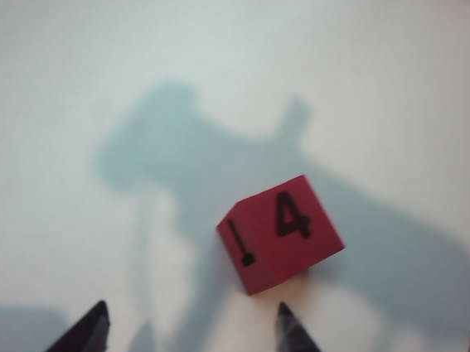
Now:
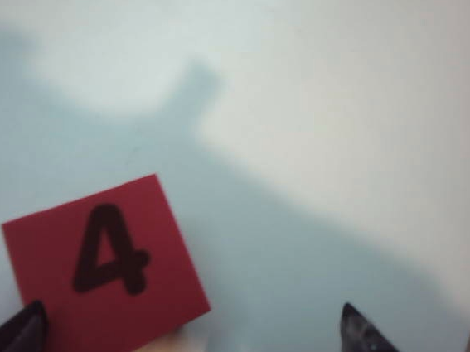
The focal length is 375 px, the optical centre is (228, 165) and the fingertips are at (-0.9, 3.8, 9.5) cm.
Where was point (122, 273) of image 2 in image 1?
[298, 227]
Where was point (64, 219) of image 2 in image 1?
[265, 199]
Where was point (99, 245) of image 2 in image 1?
[284, 213]
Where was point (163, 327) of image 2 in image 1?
[323, 256]
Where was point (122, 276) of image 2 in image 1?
[298, 229]
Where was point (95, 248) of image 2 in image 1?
[282, 214]
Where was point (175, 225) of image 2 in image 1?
[319, 203]
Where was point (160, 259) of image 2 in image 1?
[315, 221]
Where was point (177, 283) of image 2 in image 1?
[326, 233]
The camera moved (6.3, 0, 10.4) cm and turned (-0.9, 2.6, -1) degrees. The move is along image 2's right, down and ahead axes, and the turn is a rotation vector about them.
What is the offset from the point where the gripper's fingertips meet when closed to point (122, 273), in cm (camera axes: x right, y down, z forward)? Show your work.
Same point in image 1: (298, 227)
Lens distortion: small
Corrected for the turn = (298, 227) rotated by (0.9, -2.6, 1) degrees = (279, 222)
Parallax in x = 279 - 122 = 157 px
Pixels from centre = 279 - 228 = 51 px
Depth = (focal length · move right - pixels from centre · move ahead) / parallax = (375 · 6.3 - 51 · 10.4) / 157 = (2362.5 - 530.4) / 157 = 1832.1 / 157 = 11.7 cm
Right of the camera = (x - centre x) · depth / focal length = (122 - 228) · 11.7 / 375 = -3.3 cm
Down from the camera = (y - centre y) · depth / focal length = (273 - 165) · 11.7 / 375 = 3.4 cm
From the fingertips = (right, down, depth) - fingertips = (-3.3, 3.4, 11.7) - (-0.9, 3.8, 9.5) = (-2.4, -0.4, 2.2) cm
Between the fingers? no
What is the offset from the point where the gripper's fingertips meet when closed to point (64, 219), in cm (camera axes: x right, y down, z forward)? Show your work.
Same point in image 1: (265, 199)
Lens distortion: small
Corrected for the turn = (265, 199) rotated by (0.9, -2.6, 1) degrees = (247, 193)
Parallax in x = 247 - 64 = 183 px
Pixels from centre = 247 - 228 = 19 px
Depth = (focal length · move right - pixels from centre · move ahead) / parallax = (375 · 6.3 - 19 · 10.4) / 183 = (2362.5 - 197.6) / 183 = 2164.9 / 183 = 11.8 cm
Right of the camera = (x - centre x) · depth / focal length = (64 - 228) · 11.8 / 375 = -5.2 cm
Down from the camera = (y - centre y) · depth / focal length = (219 - 165) · 11.8 / 375 = 1.7 cm
From the fingertips = (right, down, depth) - fingertips = (-5.2, 1.7, 11.8) - (-0.9, 3.8, 9.5) = (-4.3, -2.1, 2.3) cm
Between the fingers? no
